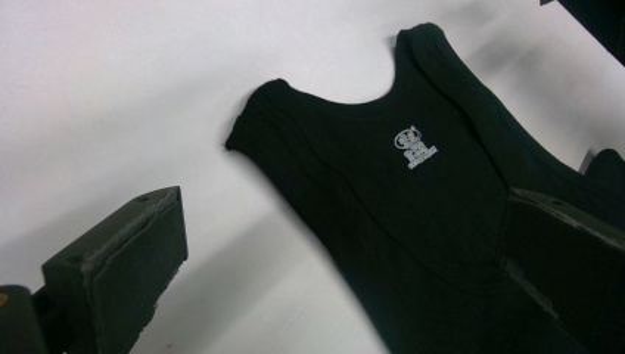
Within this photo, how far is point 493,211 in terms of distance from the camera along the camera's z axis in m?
0.21

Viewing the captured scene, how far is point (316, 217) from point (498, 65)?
0.25m

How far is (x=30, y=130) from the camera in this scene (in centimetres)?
13.1

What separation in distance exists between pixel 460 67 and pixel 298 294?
0.22m

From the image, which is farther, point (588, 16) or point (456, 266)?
point (588, 16)

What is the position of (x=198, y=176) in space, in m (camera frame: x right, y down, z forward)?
(-0.053, 0.000, 0.148)

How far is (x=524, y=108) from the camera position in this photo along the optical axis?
277 millimetres

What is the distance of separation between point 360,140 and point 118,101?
5.01 inches

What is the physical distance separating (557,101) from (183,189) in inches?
13.52

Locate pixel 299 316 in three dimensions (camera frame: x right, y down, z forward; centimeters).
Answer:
(-0.6, 6.1, 14.0)

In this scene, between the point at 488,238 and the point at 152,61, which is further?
the point at 488,238

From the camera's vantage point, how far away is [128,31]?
0.545 feet

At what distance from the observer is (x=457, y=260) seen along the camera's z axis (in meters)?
0.18

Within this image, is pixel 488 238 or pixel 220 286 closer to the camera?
pixel 220 286

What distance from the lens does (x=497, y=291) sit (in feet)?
0.60

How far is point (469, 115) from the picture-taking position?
0.24 metres

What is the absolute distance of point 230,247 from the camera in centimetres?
14.1
